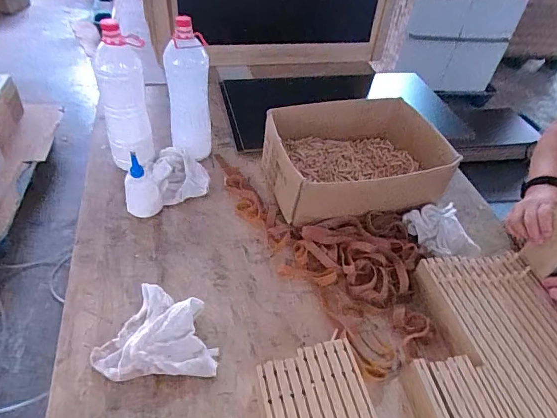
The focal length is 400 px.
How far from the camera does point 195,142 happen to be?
92.9cm

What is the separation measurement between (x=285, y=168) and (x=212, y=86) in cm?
51.1

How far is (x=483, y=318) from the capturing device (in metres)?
0.645

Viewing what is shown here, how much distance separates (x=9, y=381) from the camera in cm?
134.4

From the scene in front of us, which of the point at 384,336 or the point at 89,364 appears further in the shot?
the point at 384,336

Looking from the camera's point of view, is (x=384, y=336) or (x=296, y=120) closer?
(x=384, y=336)

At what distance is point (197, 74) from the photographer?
826mm

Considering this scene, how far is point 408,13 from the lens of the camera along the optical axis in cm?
234.0

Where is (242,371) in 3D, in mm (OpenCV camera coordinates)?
(-55, 249, 607)

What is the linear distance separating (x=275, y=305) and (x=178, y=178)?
0.366 metres

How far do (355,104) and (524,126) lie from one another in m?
1.755

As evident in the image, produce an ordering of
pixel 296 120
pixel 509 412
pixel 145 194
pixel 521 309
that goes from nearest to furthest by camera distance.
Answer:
1. pixel 509 412
2. pixel 521 309
3. pixel 145 194
4. pixel 296 120

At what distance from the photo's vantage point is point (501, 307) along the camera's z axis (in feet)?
2.156

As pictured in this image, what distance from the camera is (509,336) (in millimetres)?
626

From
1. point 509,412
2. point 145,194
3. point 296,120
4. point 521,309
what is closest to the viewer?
point 509,412

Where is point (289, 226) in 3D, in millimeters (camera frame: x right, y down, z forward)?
(23, 34, 780)

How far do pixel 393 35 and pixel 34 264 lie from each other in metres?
2.312

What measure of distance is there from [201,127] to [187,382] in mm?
558

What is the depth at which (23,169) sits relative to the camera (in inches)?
71.91

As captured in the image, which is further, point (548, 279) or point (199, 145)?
point (199, 145)

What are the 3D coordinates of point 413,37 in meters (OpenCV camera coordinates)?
(0.833, -1.060, 2.453)

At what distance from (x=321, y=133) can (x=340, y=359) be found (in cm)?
55.8

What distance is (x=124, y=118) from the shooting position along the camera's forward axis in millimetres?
824
